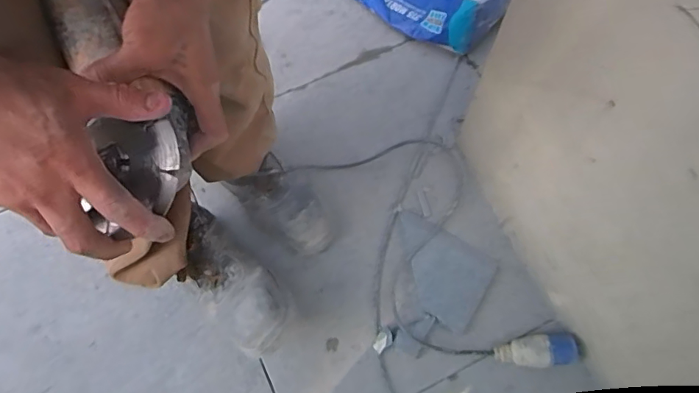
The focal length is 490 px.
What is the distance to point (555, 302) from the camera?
76.5 cm

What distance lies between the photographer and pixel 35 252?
33.57 inches

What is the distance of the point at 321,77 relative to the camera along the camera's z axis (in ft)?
3.230

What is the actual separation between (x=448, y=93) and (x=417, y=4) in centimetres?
20.0

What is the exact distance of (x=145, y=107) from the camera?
12.31 inches

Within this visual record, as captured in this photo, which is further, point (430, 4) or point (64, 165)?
point (430, 4)

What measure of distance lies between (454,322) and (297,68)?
56.8 centimetres

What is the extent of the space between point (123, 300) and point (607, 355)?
2.464ft

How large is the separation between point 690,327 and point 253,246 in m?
0.633

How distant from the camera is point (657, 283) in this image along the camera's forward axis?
529 mm

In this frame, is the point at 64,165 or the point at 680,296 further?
the point at 680,296

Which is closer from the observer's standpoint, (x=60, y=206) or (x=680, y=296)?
(x=60, y=206)

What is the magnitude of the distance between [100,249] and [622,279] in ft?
1.846

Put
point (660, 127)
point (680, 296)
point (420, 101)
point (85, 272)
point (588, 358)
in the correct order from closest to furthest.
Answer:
point (660, 127), point (680, 296), point (588, 358), point (85, 272), point (420, 101)

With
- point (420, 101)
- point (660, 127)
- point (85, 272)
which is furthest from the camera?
point (420, 101)

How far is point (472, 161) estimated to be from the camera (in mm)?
879

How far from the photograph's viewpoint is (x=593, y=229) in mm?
602

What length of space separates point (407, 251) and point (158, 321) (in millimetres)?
429

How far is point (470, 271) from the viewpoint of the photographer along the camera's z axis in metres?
0.817

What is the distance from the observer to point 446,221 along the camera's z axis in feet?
2.786

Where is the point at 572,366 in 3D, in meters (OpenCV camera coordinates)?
(0.341, 0.259, 0.748)

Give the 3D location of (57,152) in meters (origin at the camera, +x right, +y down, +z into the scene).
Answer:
(-0.169, -0.025, 0.283)

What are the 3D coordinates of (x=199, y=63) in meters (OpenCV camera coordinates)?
(-0.113, -0.100, 0.370)
